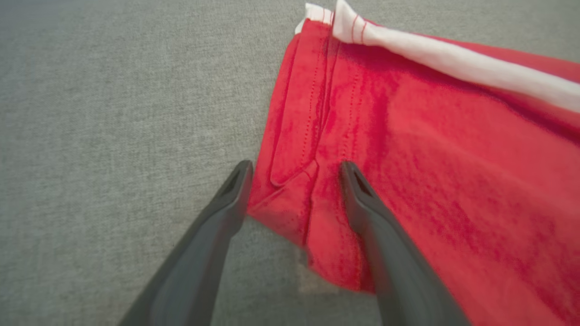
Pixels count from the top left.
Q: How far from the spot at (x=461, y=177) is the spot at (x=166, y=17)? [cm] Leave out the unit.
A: 17.4
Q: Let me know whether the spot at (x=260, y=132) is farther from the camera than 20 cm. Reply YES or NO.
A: NO.
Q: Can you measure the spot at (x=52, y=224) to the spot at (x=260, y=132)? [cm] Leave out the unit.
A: 9.4
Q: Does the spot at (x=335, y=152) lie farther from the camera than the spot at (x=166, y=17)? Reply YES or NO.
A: NO.
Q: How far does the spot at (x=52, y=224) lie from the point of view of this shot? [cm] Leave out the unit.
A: 8.5
